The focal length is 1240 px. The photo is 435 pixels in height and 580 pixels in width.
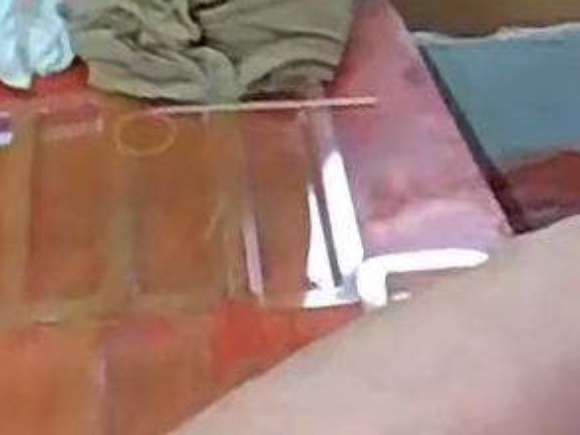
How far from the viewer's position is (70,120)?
20.58 inches

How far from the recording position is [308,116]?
51.2cm

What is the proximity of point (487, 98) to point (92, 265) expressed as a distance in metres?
0.315

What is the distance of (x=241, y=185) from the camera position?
0.479 metres

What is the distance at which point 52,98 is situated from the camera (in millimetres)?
535

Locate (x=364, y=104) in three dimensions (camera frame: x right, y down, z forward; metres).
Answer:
(0.031, -0.048, 0.522)

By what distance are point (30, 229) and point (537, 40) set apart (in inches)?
12.26

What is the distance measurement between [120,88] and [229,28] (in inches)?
2.14

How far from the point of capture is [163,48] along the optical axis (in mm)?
531

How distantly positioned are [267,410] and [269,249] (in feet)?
0.526

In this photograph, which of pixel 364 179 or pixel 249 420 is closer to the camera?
pixel 249 420

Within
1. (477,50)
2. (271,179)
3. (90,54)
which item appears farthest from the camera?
(477,50)

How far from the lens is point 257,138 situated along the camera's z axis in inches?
19.93

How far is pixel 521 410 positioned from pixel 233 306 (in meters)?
0.165

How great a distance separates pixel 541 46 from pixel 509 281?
396 mm

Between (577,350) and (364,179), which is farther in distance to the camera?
(364,179)

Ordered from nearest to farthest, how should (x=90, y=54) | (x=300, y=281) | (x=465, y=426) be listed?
1. (x=465, y=426)
2. (x=300, y=281)
3. (x=90, y=54)

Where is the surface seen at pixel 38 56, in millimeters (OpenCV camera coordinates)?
(-114, -73, 557)

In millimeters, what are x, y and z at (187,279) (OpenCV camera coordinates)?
(-37, 22, 446)

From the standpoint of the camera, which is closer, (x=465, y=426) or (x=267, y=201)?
(x=465, y=426)

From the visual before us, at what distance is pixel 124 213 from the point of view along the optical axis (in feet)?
1.586

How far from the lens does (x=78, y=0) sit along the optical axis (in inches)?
22.55

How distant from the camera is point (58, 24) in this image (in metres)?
0.560
